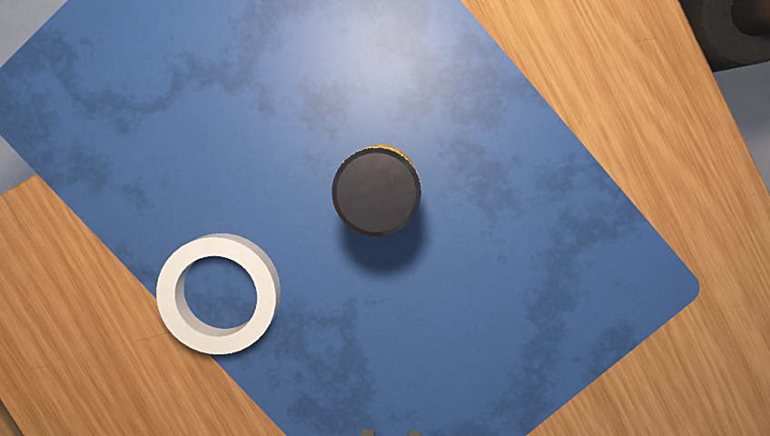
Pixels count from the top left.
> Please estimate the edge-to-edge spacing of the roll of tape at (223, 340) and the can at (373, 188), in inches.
3.7
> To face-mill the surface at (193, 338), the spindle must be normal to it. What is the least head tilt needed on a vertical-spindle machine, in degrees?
0
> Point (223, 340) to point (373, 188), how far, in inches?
9.0
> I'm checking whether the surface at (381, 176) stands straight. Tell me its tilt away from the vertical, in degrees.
90
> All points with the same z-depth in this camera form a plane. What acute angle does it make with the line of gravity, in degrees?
82
